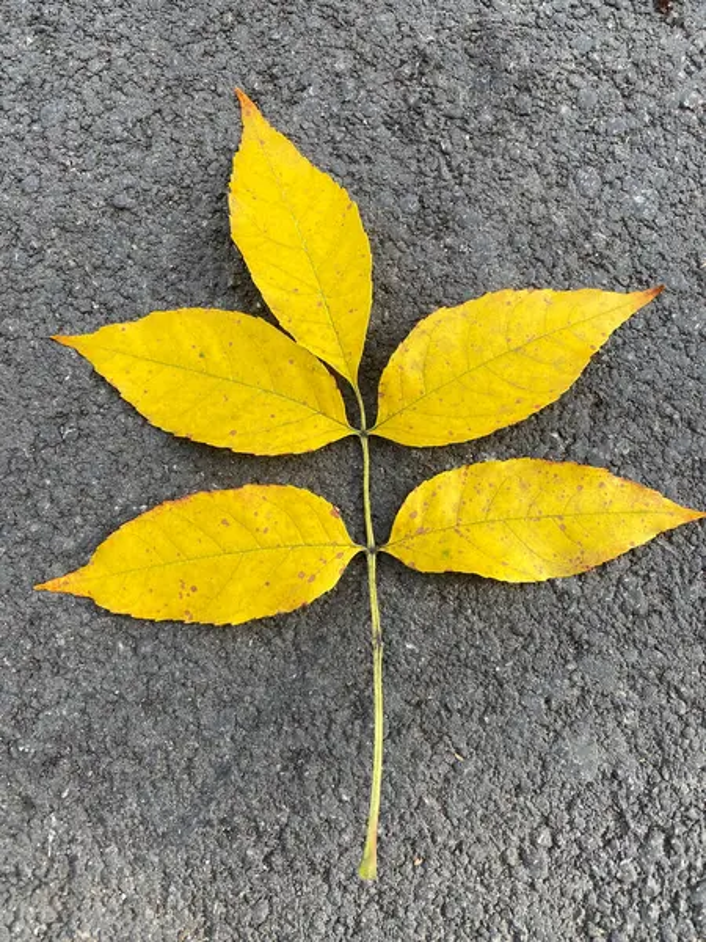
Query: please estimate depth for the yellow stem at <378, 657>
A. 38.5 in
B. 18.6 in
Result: B
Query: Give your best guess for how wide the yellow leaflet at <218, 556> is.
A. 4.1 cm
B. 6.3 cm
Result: A
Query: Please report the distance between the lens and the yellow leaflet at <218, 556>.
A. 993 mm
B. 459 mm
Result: B
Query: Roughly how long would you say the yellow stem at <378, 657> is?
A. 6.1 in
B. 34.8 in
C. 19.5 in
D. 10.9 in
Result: A
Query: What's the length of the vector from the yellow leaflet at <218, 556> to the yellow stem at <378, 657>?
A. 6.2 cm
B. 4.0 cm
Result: A
